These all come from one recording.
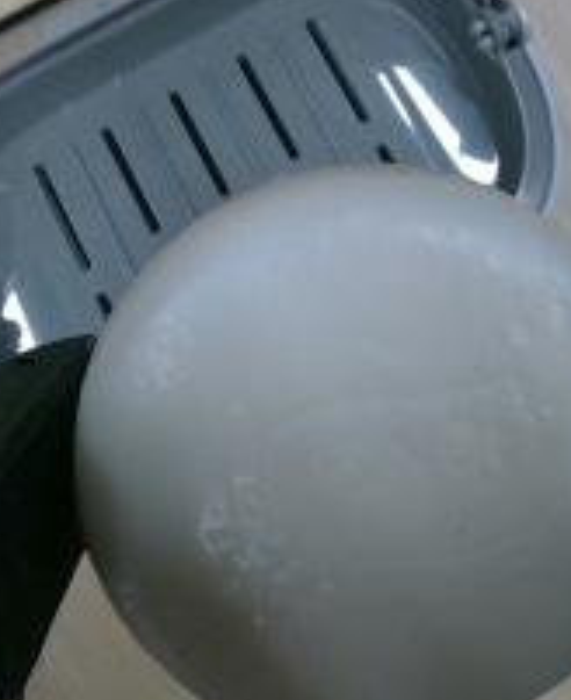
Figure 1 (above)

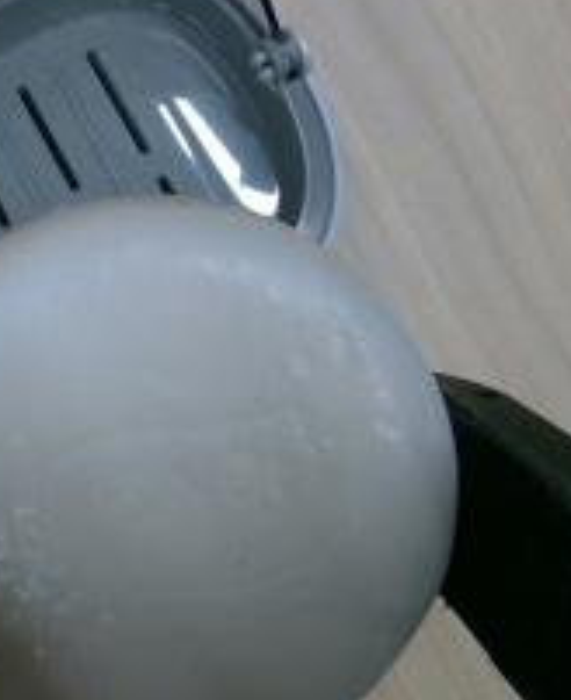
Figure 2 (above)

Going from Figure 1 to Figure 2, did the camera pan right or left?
Right.
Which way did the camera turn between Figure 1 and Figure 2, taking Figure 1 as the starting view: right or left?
Right.
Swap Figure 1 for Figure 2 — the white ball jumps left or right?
Left.
